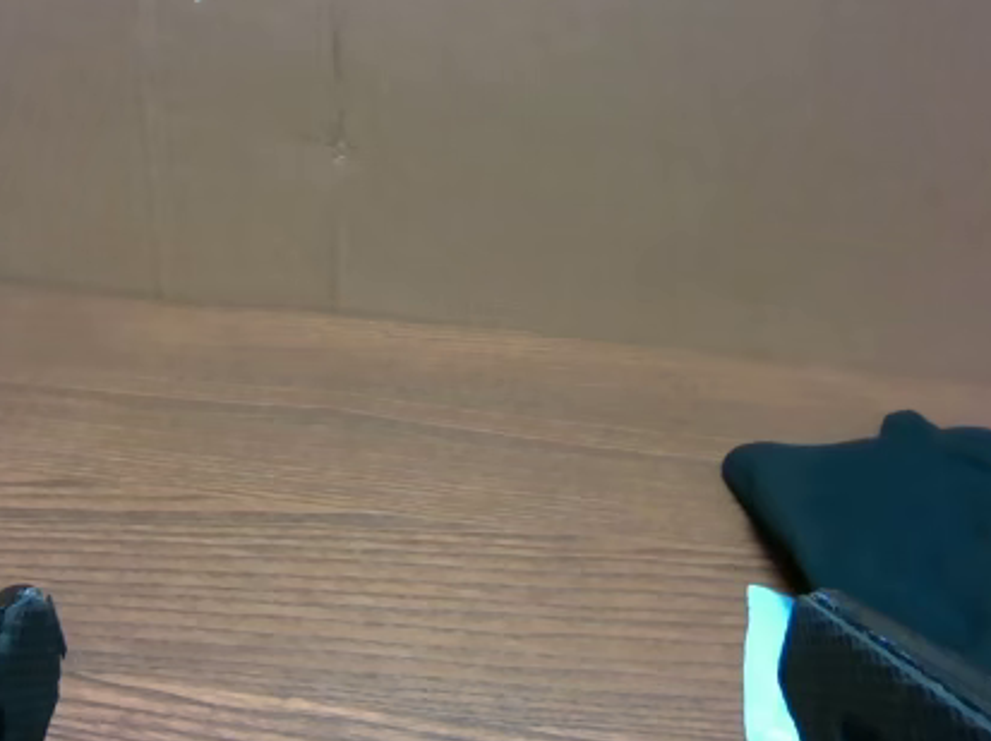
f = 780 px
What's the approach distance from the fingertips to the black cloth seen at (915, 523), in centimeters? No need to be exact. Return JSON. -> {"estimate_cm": 23}
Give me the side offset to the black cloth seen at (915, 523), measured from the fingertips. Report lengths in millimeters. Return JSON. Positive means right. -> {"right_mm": 238}
